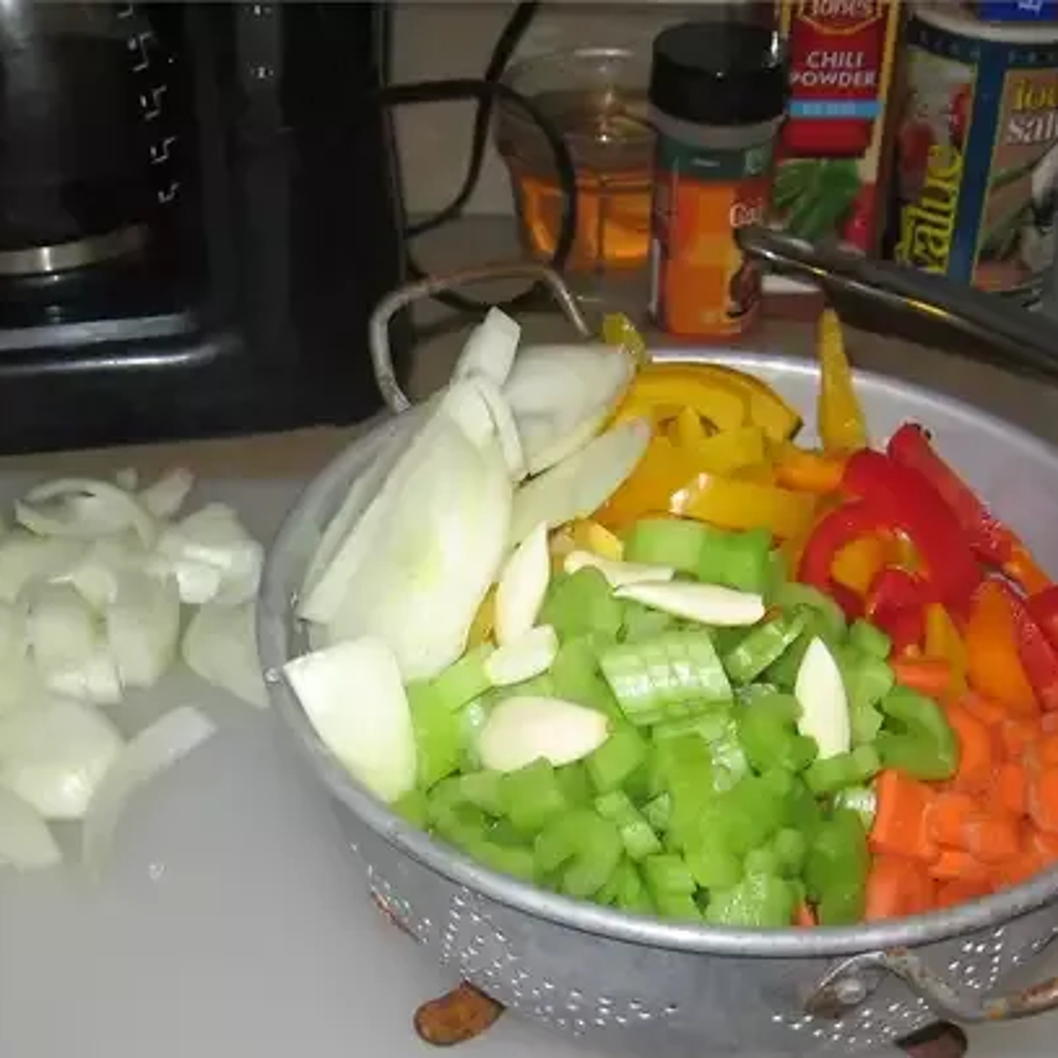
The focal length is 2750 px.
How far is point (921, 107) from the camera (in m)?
0.943
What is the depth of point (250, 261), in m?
0.883
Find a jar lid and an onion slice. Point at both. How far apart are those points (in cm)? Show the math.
Jar lid: at (718, 74), depth ~ 89.5 cm
Onion slice: at (139, 773), depth ~ 81.1 cm
Gap across the image ~ 28.6 cm
Depth gap = 89.5 - 81.1 = 8.4 cm
Straight-line distance = sqrt(gap across the image**2 + depth gap**2) = sqrt(28.6**2 + 8.4**2) = 29.8 cm
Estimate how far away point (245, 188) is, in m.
0.873
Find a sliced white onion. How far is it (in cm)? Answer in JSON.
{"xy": [430, 552], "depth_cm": 74.7}
